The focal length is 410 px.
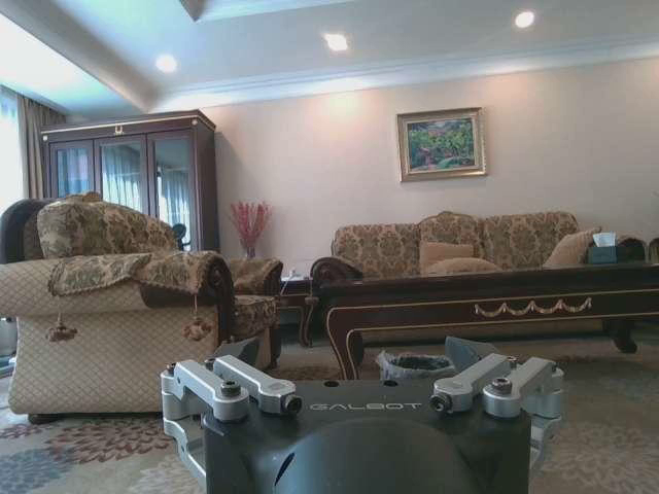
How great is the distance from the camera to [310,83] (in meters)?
4.01

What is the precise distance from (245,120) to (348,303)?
9.740ft

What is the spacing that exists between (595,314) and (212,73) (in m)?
3.78

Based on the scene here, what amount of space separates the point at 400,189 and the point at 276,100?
1.53 m

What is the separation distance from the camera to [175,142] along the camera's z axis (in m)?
3.70

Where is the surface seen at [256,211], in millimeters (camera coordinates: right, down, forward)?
(-716, -395, 3943)

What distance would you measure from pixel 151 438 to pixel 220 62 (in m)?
3.35

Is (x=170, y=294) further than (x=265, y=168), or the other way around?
(x=265, y=168)

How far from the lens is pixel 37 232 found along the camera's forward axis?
67.93 inches

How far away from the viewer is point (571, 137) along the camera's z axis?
146.34 inches

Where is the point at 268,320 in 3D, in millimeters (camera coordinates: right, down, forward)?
(-325, 357, 2117)

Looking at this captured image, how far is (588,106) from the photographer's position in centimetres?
371.7

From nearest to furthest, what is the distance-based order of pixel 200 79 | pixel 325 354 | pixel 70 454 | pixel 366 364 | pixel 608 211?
pixel 70 454 → pixel 366 364 → pixel 325 354 → pixel 608 211 → pixel 200 79

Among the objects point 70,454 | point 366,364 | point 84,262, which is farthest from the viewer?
point 366,364

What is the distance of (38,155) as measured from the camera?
3.84m

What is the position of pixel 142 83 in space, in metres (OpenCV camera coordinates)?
(-1.881, -1.686, 4.031)

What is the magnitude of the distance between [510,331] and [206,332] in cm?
198.5

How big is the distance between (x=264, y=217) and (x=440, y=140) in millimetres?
1836

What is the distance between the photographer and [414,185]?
151.93 inches

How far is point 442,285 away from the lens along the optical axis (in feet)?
5.43

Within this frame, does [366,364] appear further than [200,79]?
No

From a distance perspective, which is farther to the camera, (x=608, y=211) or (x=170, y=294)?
(x=608, y=211)

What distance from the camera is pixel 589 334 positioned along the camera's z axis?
2.78 metres
